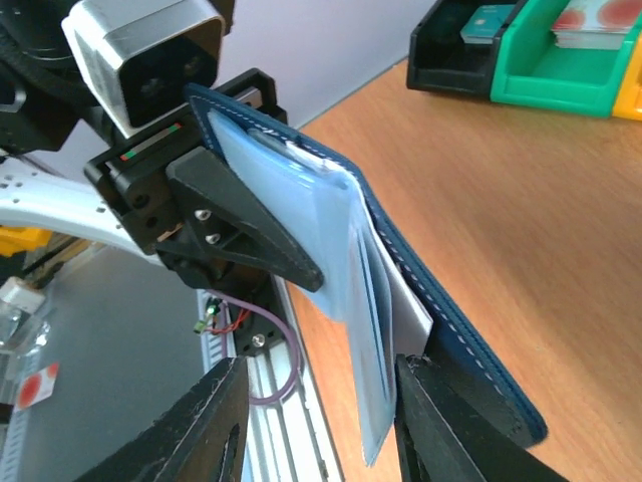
[request] Which is nearest the camera out of the point at (293, 43) and the point at (456, 363)?
a) the point at (293, 43) b) the point at (456, 363)
[reply] b
[request] Camera distance of the point at (241, 81)?
a) 19.6cm b) 41.9cm c) 191.1cm d) 89.4cm
[reply] a
[request] Who's farther from the camera here, the point at (133, 220) or the point at (156, 381)?
a) the point at (133, 220) b) the point at (156, 381)
[reply] b
[request] What's the depth to the point at (514, 370)?
a) 48.6cm b) 32.8cm
[reply] b
